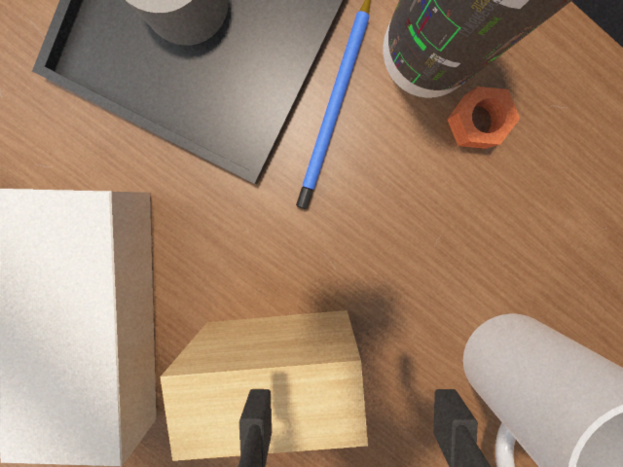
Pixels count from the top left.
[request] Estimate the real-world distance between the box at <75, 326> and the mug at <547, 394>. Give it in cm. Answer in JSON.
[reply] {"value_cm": 24.8}
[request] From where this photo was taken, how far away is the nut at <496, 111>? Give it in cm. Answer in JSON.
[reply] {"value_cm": 20.7}
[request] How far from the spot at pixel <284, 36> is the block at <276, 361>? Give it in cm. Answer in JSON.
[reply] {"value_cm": 19.2}
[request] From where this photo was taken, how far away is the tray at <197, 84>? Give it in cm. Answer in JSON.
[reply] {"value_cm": 21.2}
